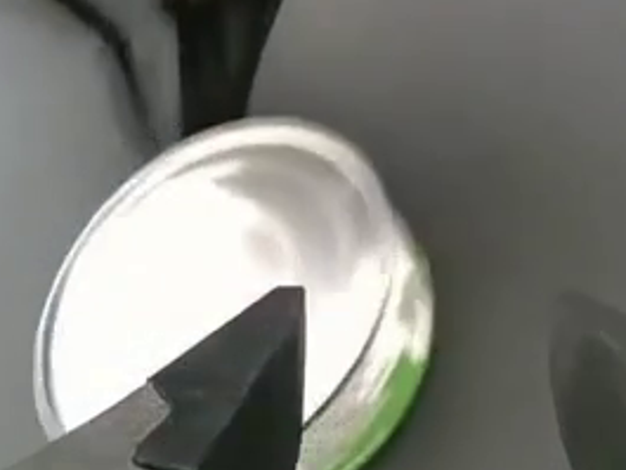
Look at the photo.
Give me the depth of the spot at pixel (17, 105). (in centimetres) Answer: 30.5 cm
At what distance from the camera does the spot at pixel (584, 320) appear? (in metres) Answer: 0.094 m
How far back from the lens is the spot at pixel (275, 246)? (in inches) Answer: 6.7 in
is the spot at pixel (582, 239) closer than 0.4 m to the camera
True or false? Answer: True
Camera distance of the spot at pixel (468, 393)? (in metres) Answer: 0.163 m
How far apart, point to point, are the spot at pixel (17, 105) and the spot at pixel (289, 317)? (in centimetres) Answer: 24.7 cm
